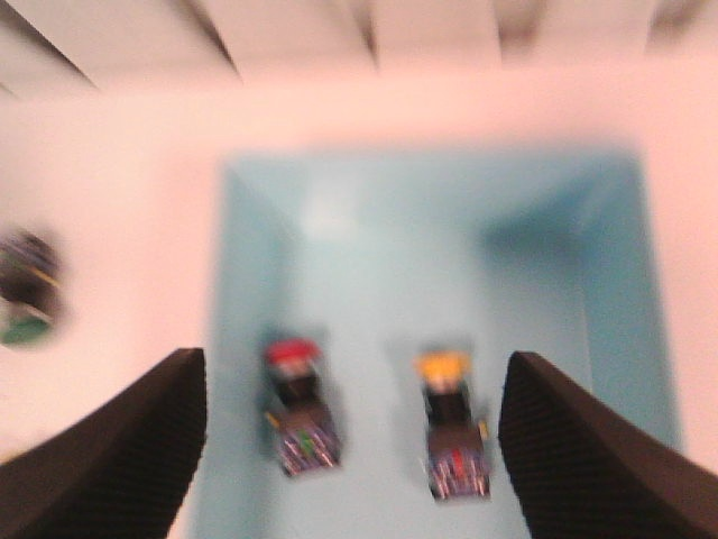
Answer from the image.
* **nearer item, the boxed red button at x=297, y=410 vs the box at x=338, y=225:** the boxed red button
* **camera range to the surface at x=163, y=521:** 9.5 cm
* **the surface at x=71, y=392 depth from viewpoint:** 39.2 cm
* **the surface at x=578, y=168 depth estimate:** 33.2 cm
* **foreground pick, the surface at x=599, y=267 vs the surface at x=231, y=18:** the surface at x=599, y=267
* **depth to the surface at x=95, y=245:** 42.5 cm
* **the surface at x=156, y=325 depth from viewpoint:** 40.2 cm
* **the surface at x=231, y=18 to the boxed red button at x=297, y=410 dist:** 28.7 cm
